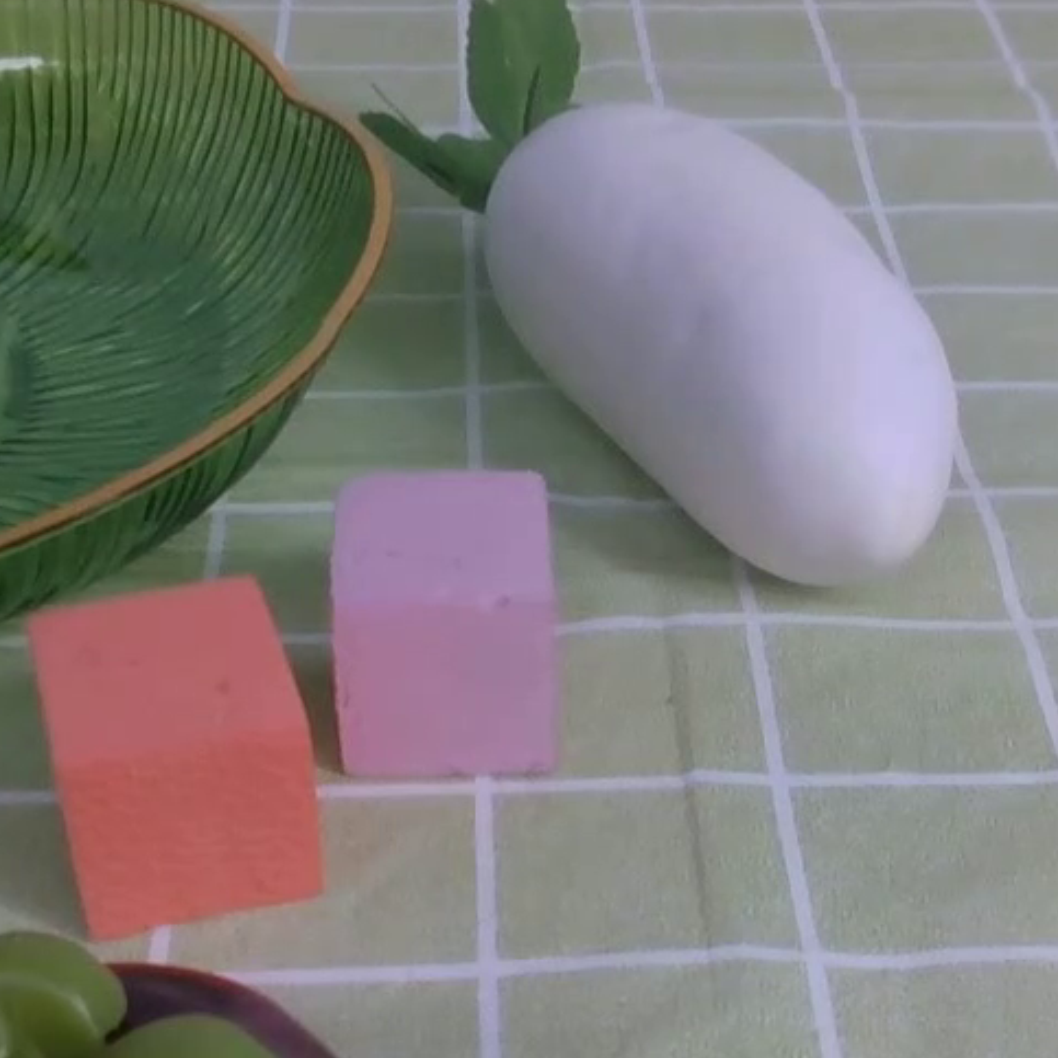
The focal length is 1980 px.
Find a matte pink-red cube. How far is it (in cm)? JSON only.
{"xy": [447, 594], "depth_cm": 29.4}
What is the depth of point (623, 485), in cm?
37.5
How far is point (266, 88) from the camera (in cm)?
40.7
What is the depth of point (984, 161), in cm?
47.2
